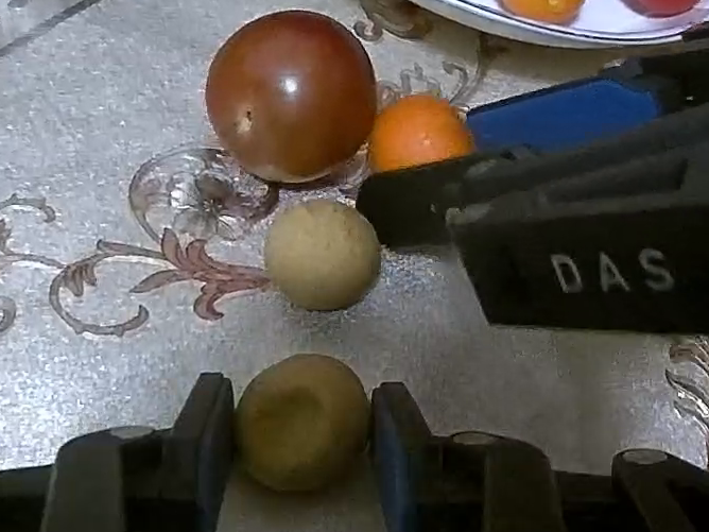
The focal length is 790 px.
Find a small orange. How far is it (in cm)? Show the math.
Pixel: (419, 132)
Opposite edges: (369, 139), (465, 119)
Apparent span = sqrt((465 - 369)^2 + (139 - 119)^2) = 98 px
Physical span ≈ 2.4 cm
Distance from the camera = focal length * physical span / apparent span = 790 * 2.4 / 98 = 19.3 cm
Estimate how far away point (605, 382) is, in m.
0.184
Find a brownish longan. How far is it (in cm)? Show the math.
Pixel: (303, 424)
Opposite edges: (303, 354), (303, 495)
Apparent span = 495 - 354 = 141 px
Physical span ≈ 2.7 cm
Distance from the camera = focal length * physical span / apparent span = 790 * 2.7 / 141 = 15.1 cm
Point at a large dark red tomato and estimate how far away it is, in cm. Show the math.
Pixel: (292, 95)
Opposite edges: (253, 19), (330, 173)
Apparent span = sqrt((330 - 253)^2 + (173 - 19)^2) = 172 px
Physical span ≈ 4.2 cm
Distance from the camera = focal length * physical span / apparent span = 790 * 4.2 / 172 = 19.3 cm
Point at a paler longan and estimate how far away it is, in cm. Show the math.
Pixel: (324, 254)
Opposite edges: (263, 256), (382, 256)
Apparent span = 382 - 263 = 119 px
Physical span ≈ 2.7 cm
Distance from the camera = focal length * physical span / apparent span = 790 * 2.7 / 119 = 17.9 cm
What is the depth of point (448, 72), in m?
0.236
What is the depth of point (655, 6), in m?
0.237
